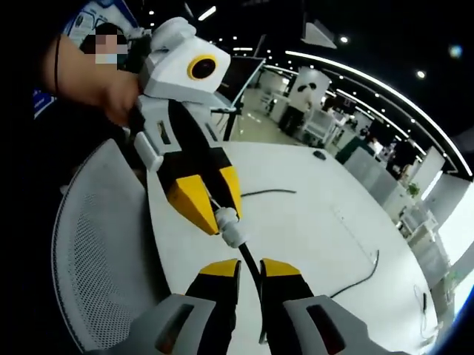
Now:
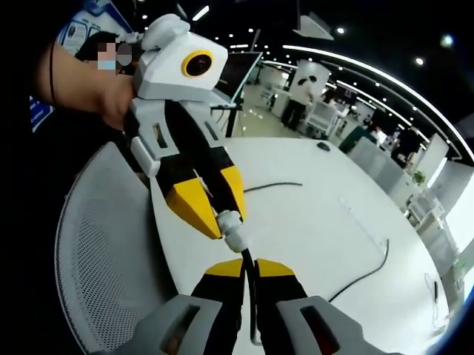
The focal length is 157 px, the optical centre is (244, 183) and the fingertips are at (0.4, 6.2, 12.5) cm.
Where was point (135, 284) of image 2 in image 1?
[129, 283]
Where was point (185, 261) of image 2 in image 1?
[178, 262]
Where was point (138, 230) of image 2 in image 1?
[133, 228]
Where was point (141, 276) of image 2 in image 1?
[135, 275]
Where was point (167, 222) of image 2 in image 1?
[164, 223]
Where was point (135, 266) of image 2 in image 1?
[129, 265]
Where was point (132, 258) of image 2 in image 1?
[127, 257]
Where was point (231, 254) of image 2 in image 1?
[224, 256]
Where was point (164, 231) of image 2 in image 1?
[159, 232]
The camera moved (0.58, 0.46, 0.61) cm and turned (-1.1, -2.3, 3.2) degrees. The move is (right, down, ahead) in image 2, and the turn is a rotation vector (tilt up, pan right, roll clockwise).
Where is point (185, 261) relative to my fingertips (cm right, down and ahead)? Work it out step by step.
Same point in image 1: (178, 262)
Lens distortion: too large to triangulate
Depth by eye ≈ 24.9 cm
Right of the camera ≈ -10.8 cm
Down from the camera ≈ 14.3 cm
From the fingertips = (right, down, depth) − fingertips = (-10.8, 14.3, 24.9) − (0.4, 6.2, 12.5) = (-11.2, 8.1, 12.4) cm
If I closed now, would that point be between the fingertips? no
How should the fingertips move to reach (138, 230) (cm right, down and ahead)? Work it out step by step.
Same point in image 1: (133, 228)
Lens distortion: too large to triangulate
Depth by eye ≈ 24.6 cm
Right of the camera ≈ -20.8 cm
Down from the camera ≈ 9.1 cm
From the fingertips = (right, down, depth) − fingertips = (-20.8, 9.1, 24.6) − (0.4, 6.2, 12.5) = (-21.2, 2.9, 12.1) cm
If I closed now, would that point be between the fingertips? no
